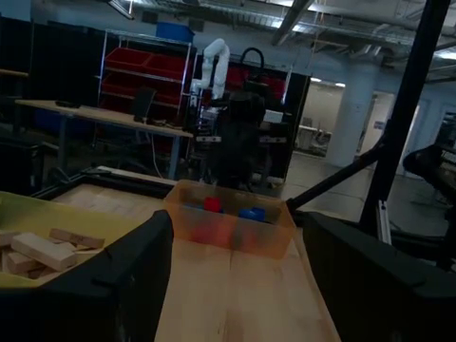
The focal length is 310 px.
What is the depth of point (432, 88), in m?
4.708
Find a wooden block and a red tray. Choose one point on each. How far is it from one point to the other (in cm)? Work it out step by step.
Wooden block: pixel (31, 245), depth ~ 36.6 cm
Red tray: pixel (128, 60), depth ~ 402.3 cm
Difference across the image ~ 181.6 cm
Depth difference = 402.3 - 36.6 = 365.7 cm
Total distance = sqrt(difference across the image**2 + depth difference**2) = sqrt(181.6**2 + 365.7**2) = 408.3 cm
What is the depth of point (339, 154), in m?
4.975
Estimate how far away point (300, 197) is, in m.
0.769
